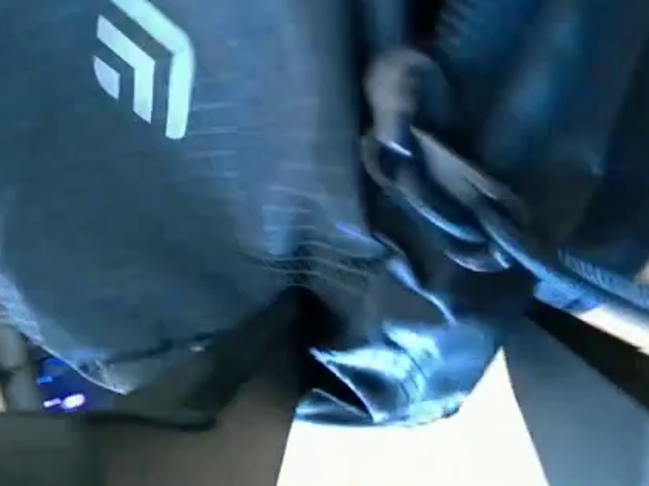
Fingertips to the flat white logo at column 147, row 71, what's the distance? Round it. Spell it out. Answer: Seven centimetres
